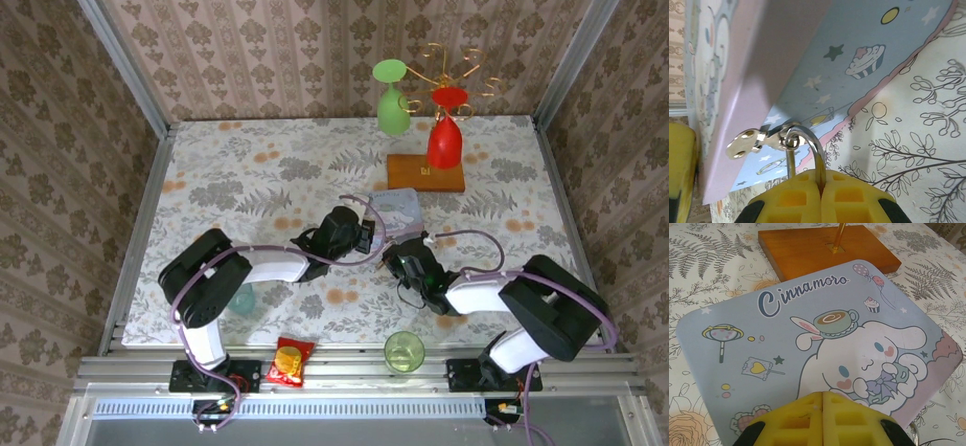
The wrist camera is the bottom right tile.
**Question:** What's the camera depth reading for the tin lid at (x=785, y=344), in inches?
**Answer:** 4.7 in

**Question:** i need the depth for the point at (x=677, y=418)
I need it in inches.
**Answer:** 5.6 in

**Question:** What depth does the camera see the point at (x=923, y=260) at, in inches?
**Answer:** 14.6 in

